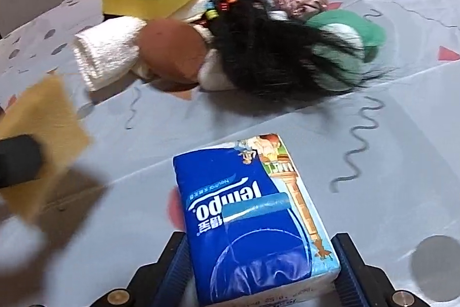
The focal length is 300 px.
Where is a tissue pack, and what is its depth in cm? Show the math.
Position in the image: (256, 223)
Edges: (188, 240), (318, 212)
Apparent span = sqrt((318 - 188)^2 + (240 - 212)^2) = 133 px
True span ≈ 5.0 cm
Distance from the camera = focal length * true span / apparent span = 300 * 5.0 / 133 = 11.3 cm
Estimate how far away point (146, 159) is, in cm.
18.5
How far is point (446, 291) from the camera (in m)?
0.103
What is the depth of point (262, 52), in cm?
16.3
